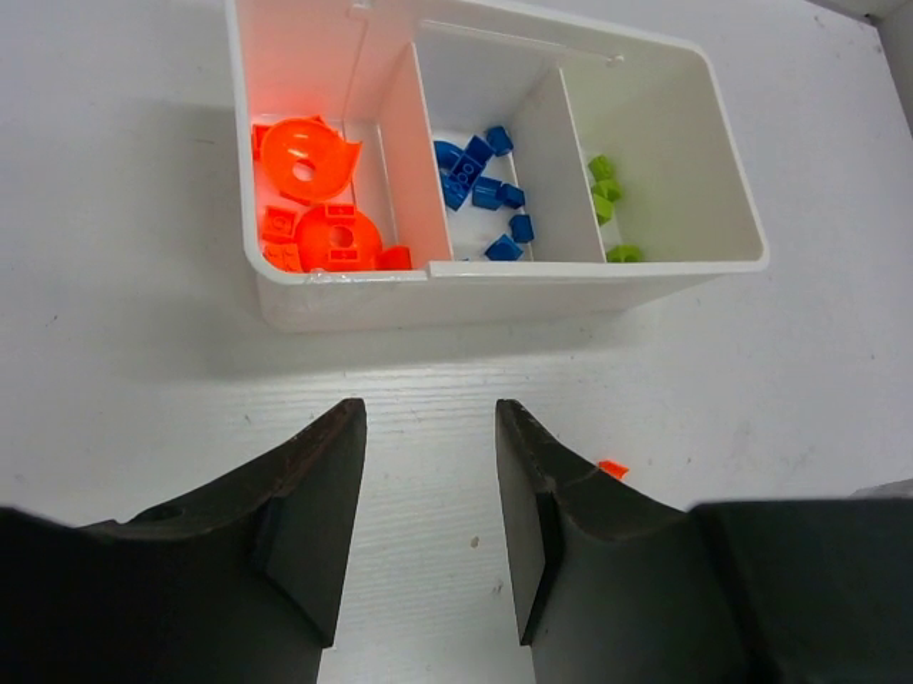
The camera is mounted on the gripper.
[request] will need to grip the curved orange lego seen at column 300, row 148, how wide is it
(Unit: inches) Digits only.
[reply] 1.9
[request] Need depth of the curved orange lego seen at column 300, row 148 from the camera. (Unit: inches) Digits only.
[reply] 11.3
